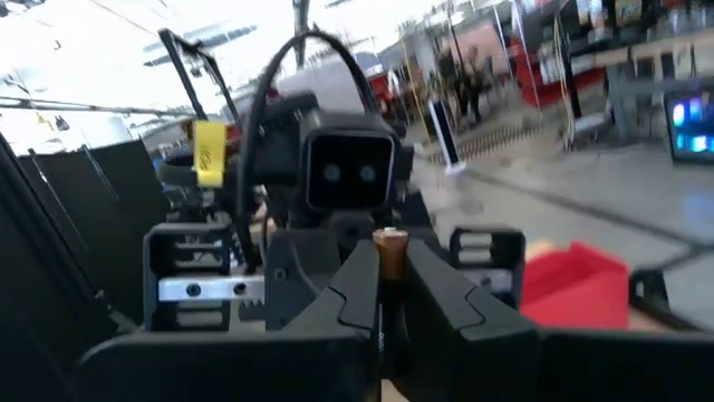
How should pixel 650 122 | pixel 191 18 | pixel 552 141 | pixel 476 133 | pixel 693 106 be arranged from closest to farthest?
pixel 693 106, pixel 650 122, pixel 191 18, pixel 552 141, pixel 476 133

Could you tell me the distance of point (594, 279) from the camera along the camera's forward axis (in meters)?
0.491

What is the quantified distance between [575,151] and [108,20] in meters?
5.492

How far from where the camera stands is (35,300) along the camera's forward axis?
456 mm

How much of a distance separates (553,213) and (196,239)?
137.40 inches

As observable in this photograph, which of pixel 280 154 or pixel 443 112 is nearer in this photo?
pixel 280 154

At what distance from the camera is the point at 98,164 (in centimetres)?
320.5

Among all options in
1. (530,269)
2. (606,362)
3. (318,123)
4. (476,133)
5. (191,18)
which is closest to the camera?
(606,362)

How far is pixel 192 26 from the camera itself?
4359 mm

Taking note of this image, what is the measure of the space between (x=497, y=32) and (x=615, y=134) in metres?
2.378

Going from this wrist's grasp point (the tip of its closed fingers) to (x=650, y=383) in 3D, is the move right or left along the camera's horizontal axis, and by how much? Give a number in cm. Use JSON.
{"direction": "right", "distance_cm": 2.0}

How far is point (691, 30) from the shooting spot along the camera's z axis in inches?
125.20

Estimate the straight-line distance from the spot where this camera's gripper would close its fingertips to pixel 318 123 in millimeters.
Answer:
99

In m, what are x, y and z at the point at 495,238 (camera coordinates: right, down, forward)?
(0.076, 0.020, 0.195)

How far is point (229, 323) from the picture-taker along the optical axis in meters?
0.174

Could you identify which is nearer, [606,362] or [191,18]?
[606,362]

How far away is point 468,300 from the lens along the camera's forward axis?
71 millimetres

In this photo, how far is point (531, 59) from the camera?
4944 mm

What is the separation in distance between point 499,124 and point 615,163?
2228 millimetres

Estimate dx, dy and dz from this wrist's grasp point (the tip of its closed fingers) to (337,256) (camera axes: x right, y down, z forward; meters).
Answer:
(-0.018, 0.005, 0.046)

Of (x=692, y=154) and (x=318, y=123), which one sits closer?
(x=318, y=123)

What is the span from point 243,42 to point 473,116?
3595 mm

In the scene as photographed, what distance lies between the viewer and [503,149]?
17.504 ft

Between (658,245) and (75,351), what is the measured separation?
9.626ft

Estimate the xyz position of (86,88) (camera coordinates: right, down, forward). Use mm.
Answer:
(-2847, -1186, 3801)

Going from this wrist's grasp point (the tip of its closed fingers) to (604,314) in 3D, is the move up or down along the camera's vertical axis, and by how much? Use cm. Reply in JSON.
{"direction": "down", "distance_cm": 13.8}

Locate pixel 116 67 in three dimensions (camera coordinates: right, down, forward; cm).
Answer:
(-261.5, -146.0, 393.6)
